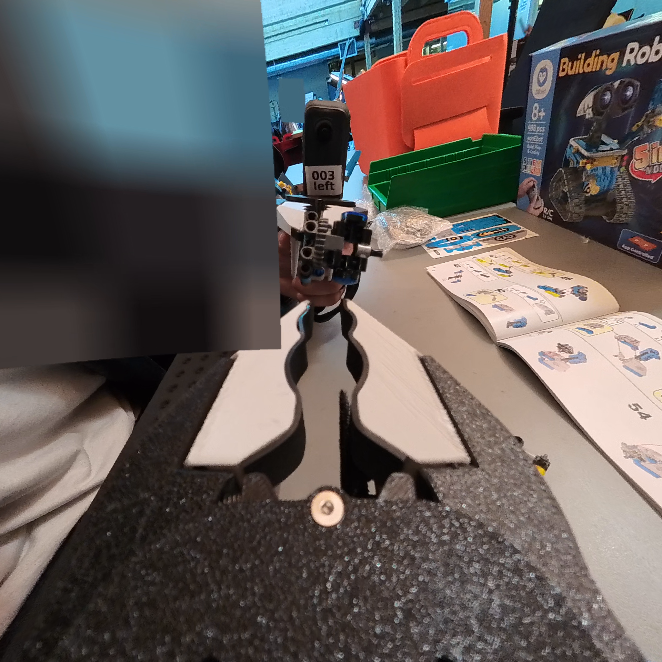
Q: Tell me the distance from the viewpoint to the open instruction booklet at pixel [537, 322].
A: 0.283 m
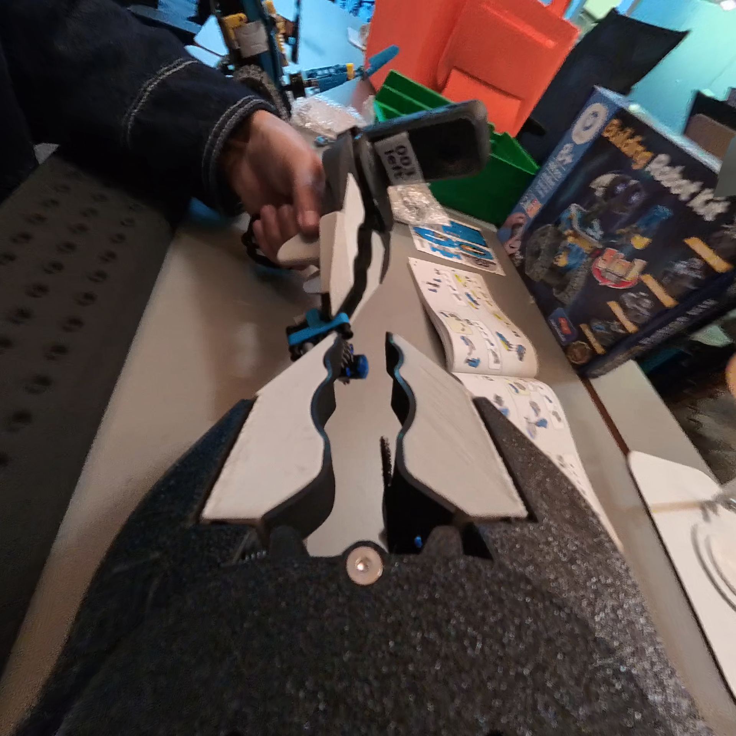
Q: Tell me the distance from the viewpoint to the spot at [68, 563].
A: 0.148 m
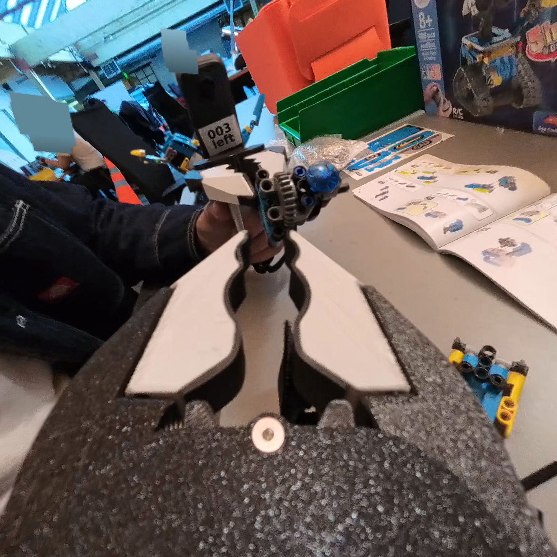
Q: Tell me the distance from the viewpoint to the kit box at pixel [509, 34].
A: 0.313 m
